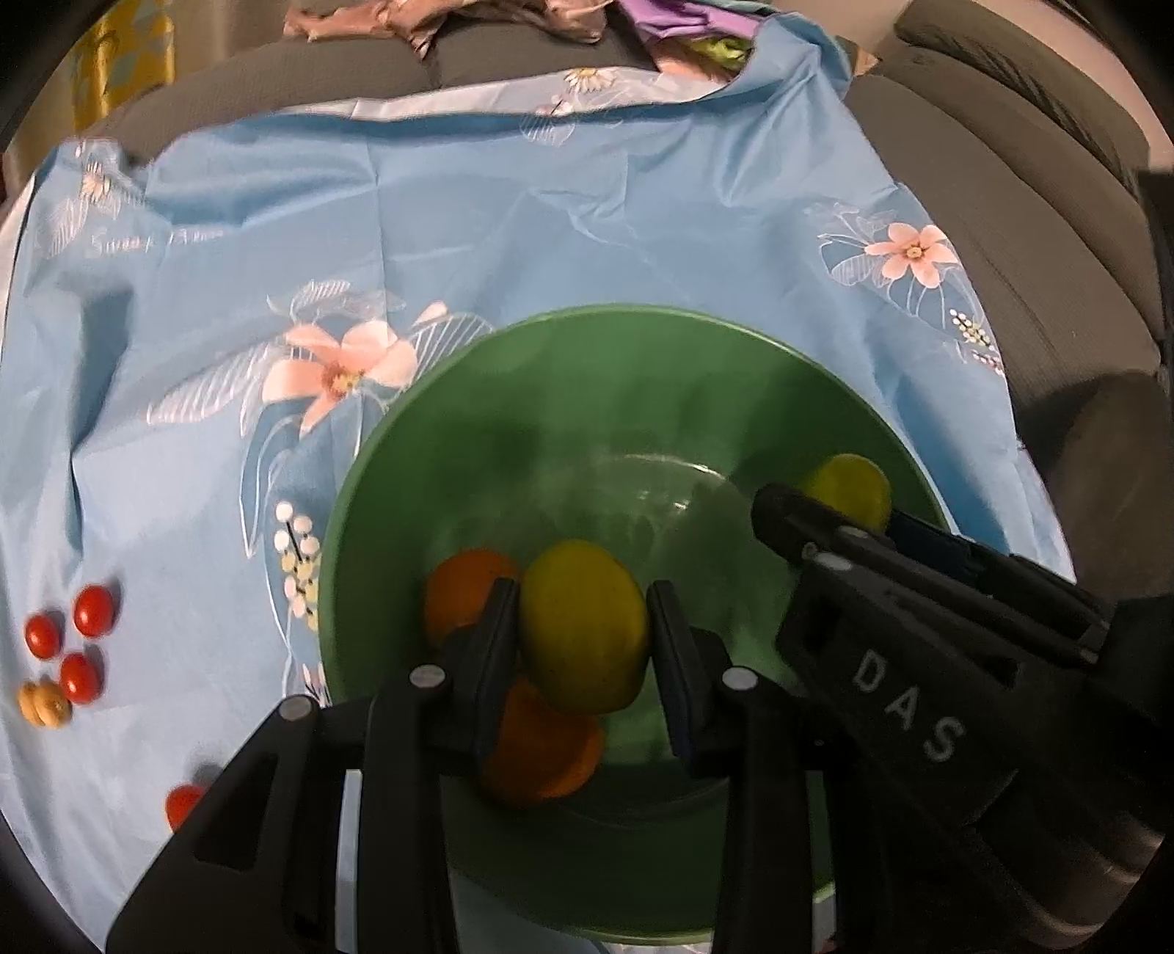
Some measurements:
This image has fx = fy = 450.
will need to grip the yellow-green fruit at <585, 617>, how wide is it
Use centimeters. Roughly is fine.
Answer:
3 cm
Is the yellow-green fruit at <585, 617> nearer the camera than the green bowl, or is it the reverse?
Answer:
the yellow-green fruit
